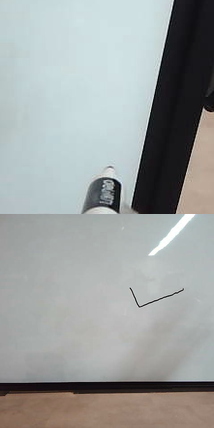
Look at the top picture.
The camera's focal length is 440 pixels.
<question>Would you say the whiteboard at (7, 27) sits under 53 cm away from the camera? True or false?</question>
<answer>True</answer>
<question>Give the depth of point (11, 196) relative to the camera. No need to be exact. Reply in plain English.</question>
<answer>Point (11, 196) sits 38 cm from the camera.</answer>
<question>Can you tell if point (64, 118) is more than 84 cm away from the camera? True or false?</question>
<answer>False</answer>
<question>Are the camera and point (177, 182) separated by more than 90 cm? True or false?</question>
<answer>False</answer>
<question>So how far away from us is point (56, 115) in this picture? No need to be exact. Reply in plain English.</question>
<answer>Seen from the camera, point (56, 115) lies at a depth of 34 cm.</answer>
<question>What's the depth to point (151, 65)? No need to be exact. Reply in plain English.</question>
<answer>The range from the camera to point (151, 65) is 32 cm.</answer>
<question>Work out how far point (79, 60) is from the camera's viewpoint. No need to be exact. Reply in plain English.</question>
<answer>The range from the camera to point (79, 60) is 32 cm.</answer>
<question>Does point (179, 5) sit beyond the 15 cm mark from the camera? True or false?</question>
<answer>True</answer>
